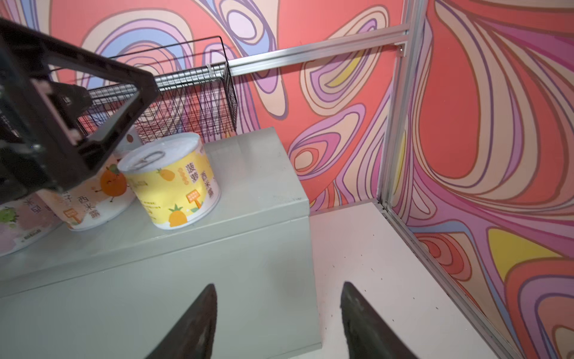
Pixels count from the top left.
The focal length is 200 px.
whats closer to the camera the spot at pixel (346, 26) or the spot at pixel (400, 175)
spot at pixel (346, 26)
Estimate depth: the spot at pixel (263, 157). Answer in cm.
28.1
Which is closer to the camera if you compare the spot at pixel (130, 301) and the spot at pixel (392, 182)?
spot at pixel (130, 301)
